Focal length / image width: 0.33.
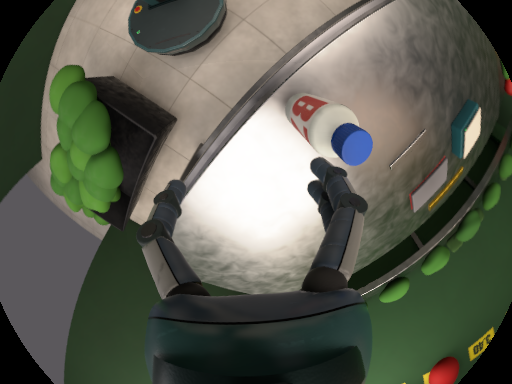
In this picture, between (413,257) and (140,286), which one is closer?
(413,257)

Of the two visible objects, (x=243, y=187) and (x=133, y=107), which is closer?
(x=243, y=187)

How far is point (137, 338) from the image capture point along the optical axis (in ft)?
2.563

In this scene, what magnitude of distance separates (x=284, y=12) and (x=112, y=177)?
134.0 centimetres

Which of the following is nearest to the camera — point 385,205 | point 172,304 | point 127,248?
point 172,304

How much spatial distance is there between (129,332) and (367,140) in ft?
6.020

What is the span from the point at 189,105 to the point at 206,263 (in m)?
0.945

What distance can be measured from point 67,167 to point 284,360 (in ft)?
4.100

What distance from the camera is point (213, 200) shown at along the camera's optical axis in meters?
0.328

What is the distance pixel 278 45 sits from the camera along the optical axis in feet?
2.392

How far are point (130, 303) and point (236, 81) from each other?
6.464 feet

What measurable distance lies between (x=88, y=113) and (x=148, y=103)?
455 mm

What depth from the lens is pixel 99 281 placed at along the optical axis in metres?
0.869

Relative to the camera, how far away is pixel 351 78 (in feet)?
0.636

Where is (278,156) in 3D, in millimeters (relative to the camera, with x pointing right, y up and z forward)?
(38, 60, 278)

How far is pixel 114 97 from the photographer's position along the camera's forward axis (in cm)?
57.4

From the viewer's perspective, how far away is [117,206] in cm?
115.9

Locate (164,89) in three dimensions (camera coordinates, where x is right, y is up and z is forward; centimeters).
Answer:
(-59.5, 66.6, 83.4)

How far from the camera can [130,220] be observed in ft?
4.965

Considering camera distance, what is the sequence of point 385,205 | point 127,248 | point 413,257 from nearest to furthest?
point 385,205 < point 413,257 < point 127,248

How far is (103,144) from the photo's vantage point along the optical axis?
0.526 meters

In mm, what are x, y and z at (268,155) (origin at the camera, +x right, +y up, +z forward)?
(21, 61, 276)

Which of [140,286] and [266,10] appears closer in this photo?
[266,10]
